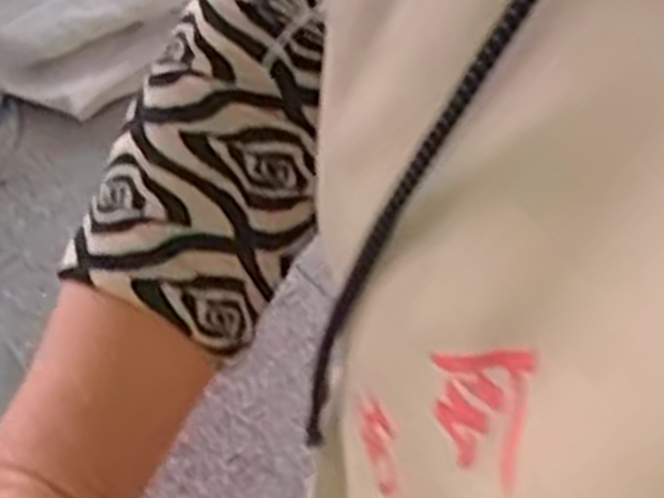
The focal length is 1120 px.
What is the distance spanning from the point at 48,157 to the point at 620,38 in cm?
171.6

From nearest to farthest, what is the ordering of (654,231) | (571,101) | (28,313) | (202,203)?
(654,231) → (571,101) → (202,203) → (28,313)

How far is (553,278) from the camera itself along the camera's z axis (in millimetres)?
225

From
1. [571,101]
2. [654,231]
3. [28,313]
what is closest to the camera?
[654,231]

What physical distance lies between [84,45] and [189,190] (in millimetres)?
1501

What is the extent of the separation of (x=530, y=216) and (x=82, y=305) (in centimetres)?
22.1

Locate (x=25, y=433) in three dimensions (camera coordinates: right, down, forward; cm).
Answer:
(-10.7, 6.4, 38.9)

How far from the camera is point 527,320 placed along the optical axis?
23.2cm

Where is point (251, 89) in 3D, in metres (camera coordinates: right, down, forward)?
(-0.031, -0.061, 0.425)

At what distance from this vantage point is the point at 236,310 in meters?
0.416

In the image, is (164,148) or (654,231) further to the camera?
(164,148)

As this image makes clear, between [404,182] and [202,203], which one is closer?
[404,182]

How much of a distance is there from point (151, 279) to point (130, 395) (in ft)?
0.136

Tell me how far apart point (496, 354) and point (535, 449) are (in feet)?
0.073

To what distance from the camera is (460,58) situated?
0.232 meters

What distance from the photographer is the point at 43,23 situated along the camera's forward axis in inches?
72.14

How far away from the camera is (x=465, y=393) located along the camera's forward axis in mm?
249

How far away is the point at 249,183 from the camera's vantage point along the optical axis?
0.413 metres

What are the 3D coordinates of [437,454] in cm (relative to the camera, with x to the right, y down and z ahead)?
(2.5, 4.8, 26.7)

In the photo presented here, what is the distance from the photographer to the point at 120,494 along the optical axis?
15.37 inches

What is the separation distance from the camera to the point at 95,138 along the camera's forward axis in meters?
1.878

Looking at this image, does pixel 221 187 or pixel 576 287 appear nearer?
pixel 576 287

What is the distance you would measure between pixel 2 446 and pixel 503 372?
0.223 meters
